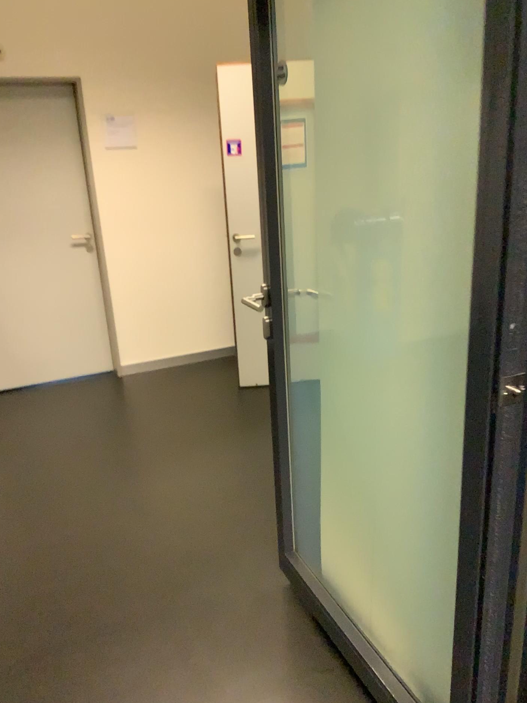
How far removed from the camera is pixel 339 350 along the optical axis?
1.65 meters

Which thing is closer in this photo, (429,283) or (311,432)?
(429,283)

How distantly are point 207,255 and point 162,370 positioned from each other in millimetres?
919

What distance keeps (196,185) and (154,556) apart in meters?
2.81

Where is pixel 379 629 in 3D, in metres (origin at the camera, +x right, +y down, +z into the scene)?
(0.33, 0.79, 1.72)

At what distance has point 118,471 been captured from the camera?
3.00 meters

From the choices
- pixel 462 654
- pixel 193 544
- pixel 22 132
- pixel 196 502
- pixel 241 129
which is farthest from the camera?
pixel 22 132

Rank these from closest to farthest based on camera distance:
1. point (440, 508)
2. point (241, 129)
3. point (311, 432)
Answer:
point (440, 508)
point (311, 432)
point (241, 129)

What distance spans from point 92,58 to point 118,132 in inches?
17.8

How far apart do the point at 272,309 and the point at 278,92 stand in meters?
0.60

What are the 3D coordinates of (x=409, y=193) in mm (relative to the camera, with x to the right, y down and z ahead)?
(314, -338, 1285)

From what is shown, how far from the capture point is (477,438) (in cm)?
103

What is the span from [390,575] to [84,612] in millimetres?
1081

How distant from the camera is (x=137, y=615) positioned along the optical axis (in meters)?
2.03

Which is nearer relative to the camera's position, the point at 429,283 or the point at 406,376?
the point at 429,283

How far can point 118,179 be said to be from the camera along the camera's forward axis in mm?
4078

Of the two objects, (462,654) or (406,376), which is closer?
(462,654)

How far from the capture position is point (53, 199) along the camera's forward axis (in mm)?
4051

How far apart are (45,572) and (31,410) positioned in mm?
1799

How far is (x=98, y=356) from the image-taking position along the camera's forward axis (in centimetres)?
448

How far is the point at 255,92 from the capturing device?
1692 millimetres

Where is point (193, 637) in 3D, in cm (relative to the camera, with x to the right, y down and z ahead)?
(-22, 90, 191)

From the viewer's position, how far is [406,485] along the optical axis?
1495 millimetres
